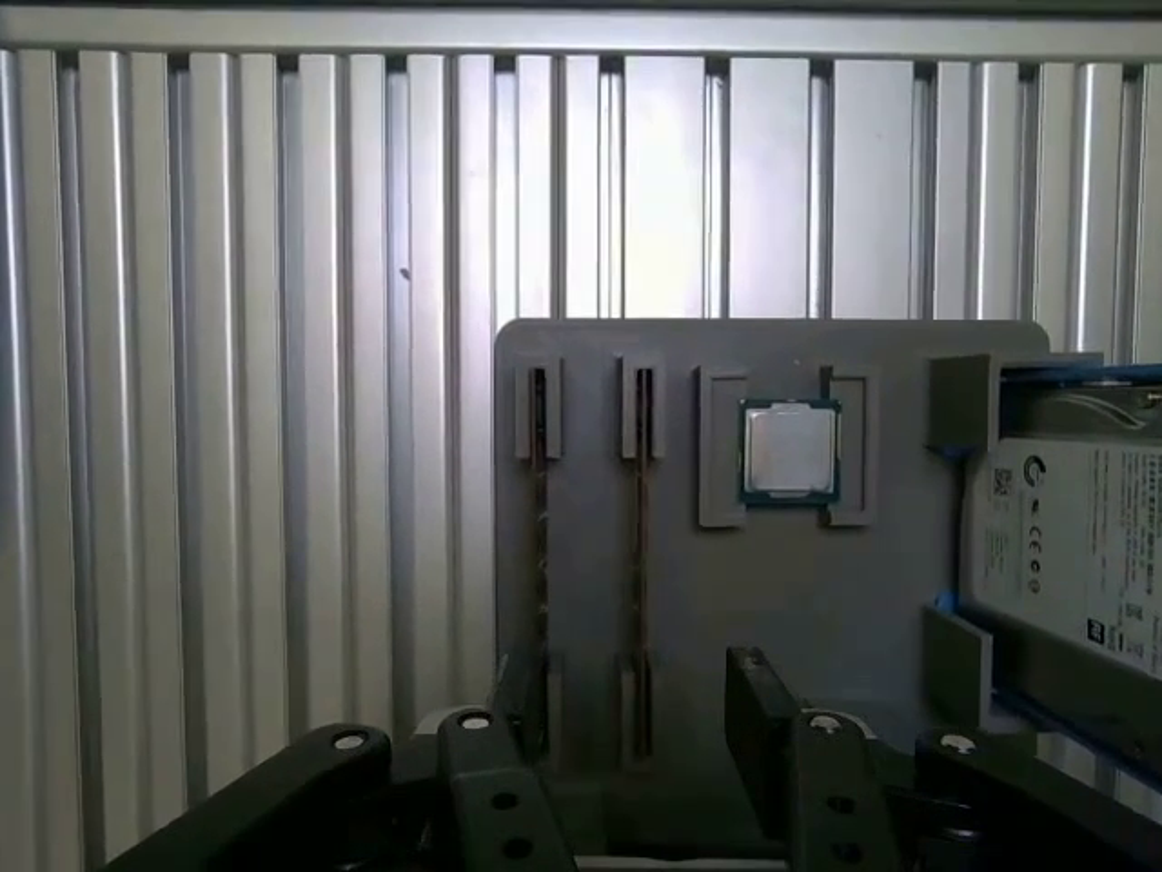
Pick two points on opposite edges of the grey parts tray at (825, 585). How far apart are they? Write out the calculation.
Real size: about 17.1 cm
Edges: (496, 581), (952, 581)
Size in the image = 952 - 496 = 456 px
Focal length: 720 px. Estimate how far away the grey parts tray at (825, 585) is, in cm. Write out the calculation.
Distance = focal length * real size / size in the image = 720 * 17.1 / 456 = 27.0 cm
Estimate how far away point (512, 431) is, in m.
0.266
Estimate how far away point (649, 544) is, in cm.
26.5
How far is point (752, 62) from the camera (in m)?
0.266
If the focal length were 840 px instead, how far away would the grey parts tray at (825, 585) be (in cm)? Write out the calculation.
Distance = focal length * real size / size in the image = 840 * 17.1 / 456 = 31.5 cm
